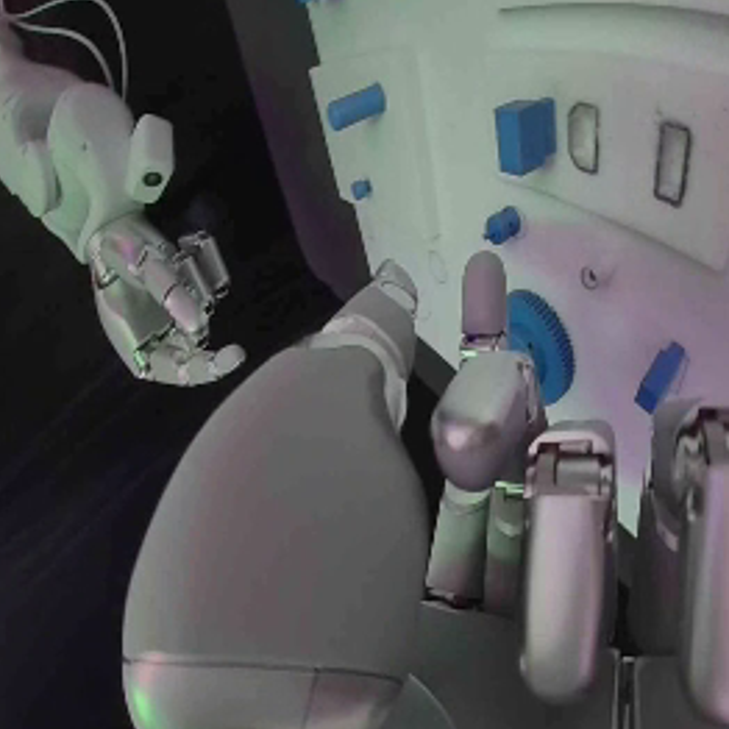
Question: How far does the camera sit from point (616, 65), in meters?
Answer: 0.096 m from the camera.

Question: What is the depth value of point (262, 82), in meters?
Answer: The depth is 0.423 m.

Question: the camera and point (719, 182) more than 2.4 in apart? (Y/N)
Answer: Y

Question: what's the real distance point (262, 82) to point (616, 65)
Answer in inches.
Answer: Roughly 17.2 in in a straight line.

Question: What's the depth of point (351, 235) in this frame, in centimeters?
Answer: 39.7 cm, roughly.

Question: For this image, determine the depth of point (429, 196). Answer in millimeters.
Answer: Roughly 236 mm from the viewpoint.

